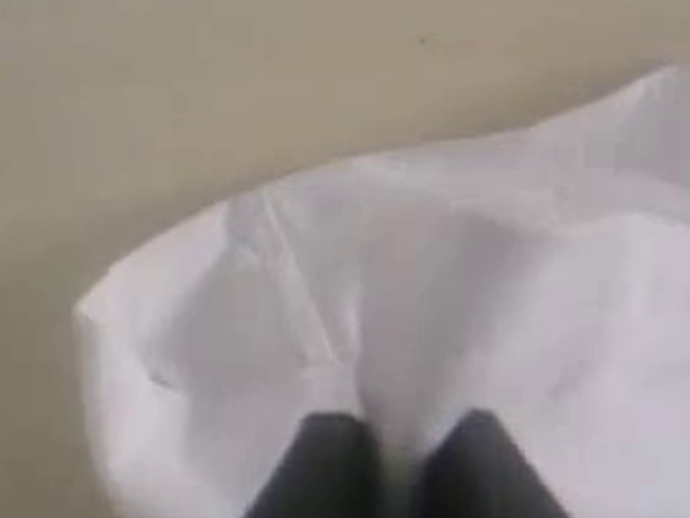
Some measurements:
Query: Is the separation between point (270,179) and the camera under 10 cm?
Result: No.
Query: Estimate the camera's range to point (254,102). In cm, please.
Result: Roughly 35.0 cm.
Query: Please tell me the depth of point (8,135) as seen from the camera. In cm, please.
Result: Roughly 33.9 cm.
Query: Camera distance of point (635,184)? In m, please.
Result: Roughly 0.325 m.
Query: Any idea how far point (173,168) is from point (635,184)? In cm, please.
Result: Roughly 12.3 cm.
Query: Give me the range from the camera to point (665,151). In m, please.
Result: Roughly 0.332 m.
